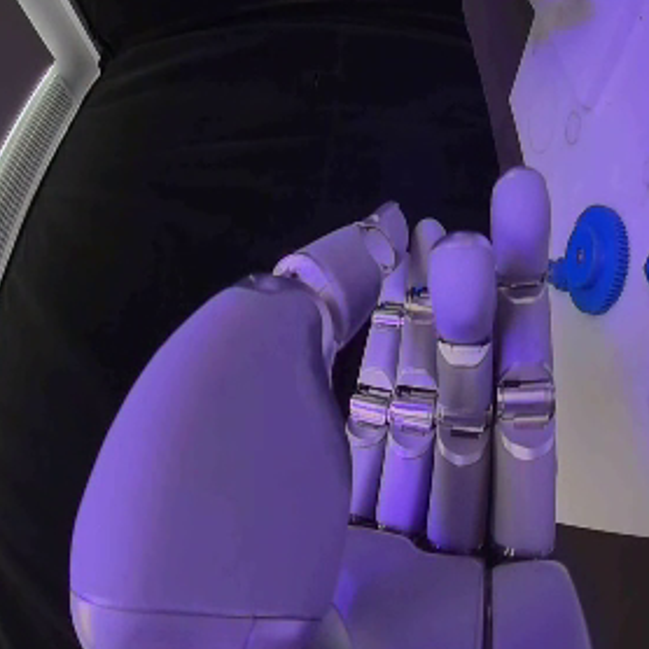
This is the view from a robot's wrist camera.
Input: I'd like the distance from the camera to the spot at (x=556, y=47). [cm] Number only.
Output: 19.8
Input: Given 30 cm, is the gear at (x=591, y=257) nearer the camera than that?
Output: yes
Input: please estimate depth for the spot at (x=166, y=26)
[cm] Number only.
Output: 121.1
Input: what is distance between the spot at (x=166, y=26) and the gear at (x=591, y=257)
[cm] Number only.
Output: 184.0
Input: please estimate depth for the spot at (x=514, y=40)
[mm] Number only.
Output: 283
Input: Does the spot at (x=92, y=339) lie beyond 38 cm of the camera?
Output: yes
